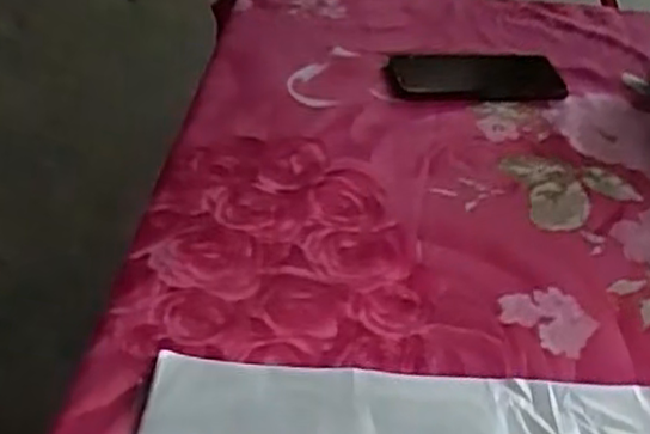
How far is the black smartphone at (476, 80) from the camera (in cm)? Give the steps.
Opposite edges: (386, 76), (562, 77)
True size across the view ≈ 16.3 cm
Size in the image = √((562 − 386)² + (77 − 76)²) = 176 px
Focal length ≈ 860 px
Distance = focal length × true size / size in the image = 860 × 16.3 / 176 = 79.6 cm
